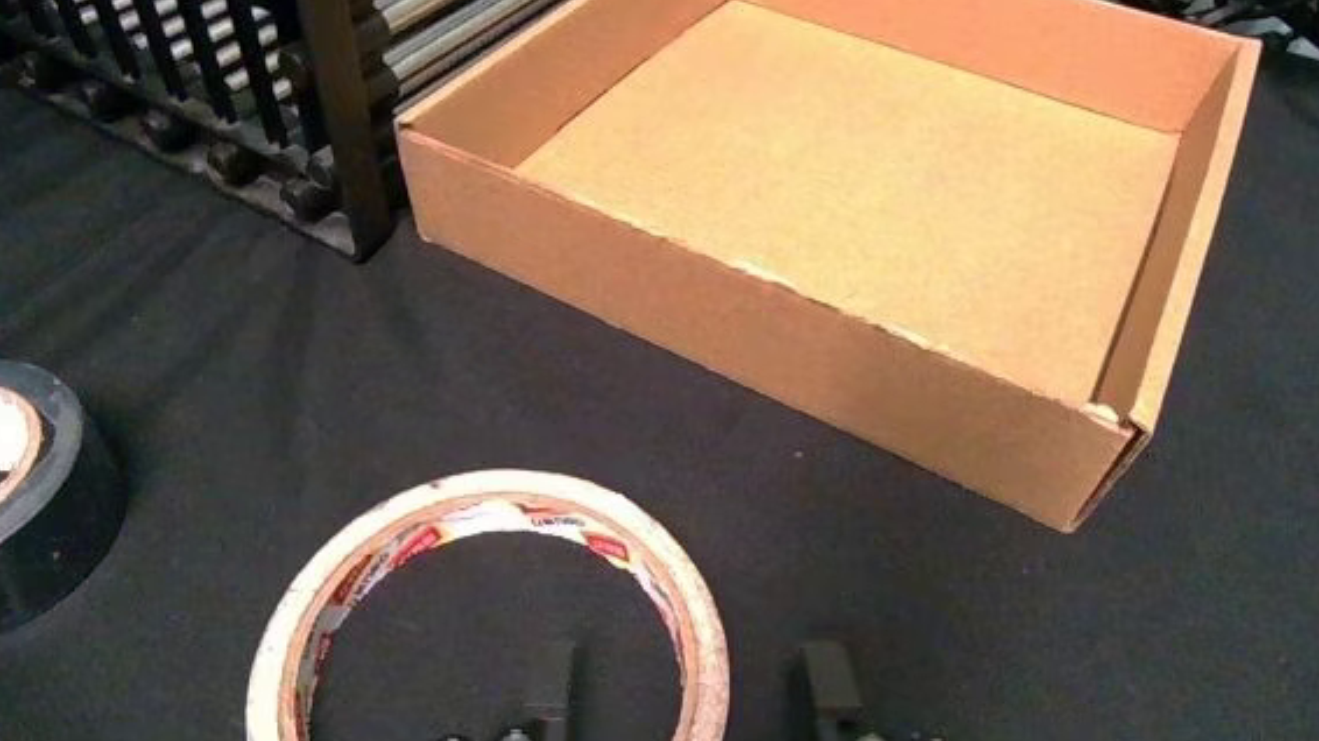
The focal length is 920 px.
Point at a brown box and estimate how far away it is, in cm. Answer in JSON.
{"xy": [907, 189], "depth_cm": 30.3}
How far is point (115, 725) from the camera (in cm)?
17.7
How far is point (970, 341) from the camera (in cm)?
25.8
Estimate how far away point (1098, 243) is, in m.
0.29
